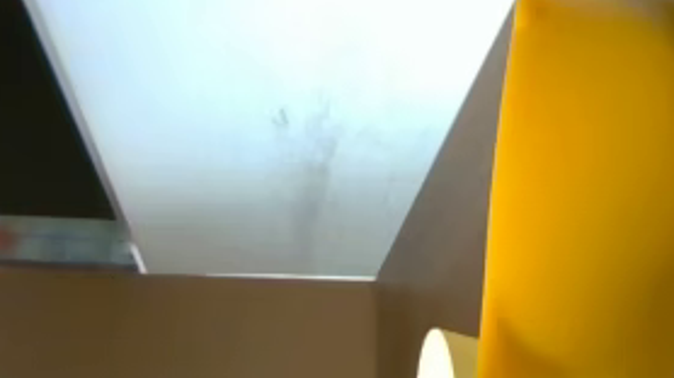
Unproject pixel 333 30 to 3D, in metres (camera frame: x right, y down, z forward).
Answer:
(0.001, -0.131, 0.692)

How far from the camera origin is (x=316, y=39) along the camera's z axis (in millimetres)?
709

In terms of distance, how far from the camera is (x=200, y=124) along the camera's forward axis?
0.86 meters

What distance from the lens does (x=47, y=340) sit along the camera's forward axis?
1.25m

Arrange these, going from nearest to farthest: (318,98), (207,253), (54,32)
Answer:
(54,32) < (318,98) < (207,253)

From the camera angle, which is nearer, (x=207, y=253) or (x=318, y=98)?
(x=318, y=98)

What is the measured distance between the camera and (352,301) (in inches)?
51.47

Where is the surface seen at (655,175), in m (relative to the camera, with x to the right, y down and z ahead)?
(0.041, -0.002, 0.097)

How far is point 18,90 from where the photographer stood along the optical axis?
1.35 meters

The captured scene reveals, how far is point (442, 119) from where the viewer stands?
81.7 cm

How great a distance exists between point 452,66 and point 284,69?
15.1 cm

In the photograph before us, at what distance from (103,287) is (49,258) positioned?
0.18 meters

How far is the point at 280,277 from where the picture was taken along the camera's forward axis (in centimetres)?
131.4

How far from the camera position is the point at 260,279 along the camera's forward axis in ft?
4.30

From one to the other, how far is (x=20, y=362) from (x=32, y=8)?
0.70 m

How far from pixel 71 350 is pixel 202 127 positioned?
54.6 cm

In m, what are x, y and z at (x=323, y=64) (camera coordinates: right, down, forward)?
(-0.008, -0.110, 0.739)

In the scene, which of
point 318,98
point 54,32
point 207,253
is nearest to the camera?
point 54,32

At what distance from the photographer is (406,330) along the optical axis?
39.65 inches

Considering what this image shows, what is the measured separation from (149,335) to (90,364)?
3.55 inches

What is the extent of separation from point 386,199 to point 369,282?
1.101 ft
